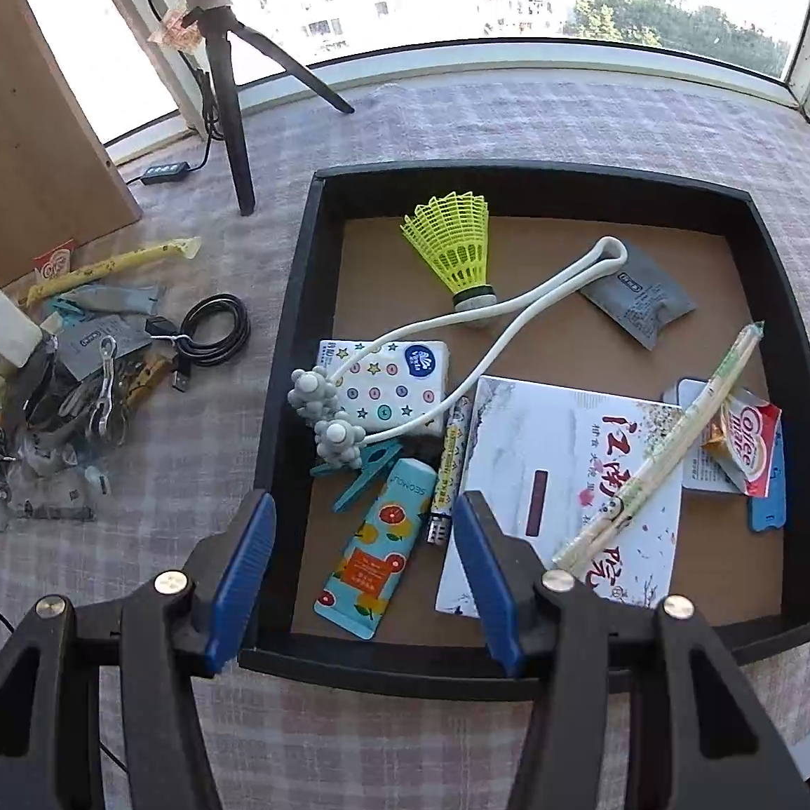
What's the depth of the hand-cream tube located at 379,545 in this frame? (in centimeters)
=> Depth: 21.8 cm.
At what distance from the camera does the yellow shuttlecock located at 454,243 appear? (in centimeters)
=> 24.7 cm.
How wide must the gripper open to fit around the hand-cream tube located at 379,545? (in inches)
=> Around 1.3 in across.
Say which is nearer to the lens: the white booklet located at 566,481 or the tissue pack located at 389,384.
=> The white booklet sits closer.
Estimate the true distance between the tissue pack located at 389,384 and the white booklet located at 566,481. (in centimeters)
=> About 10.5 cm, straight-line.
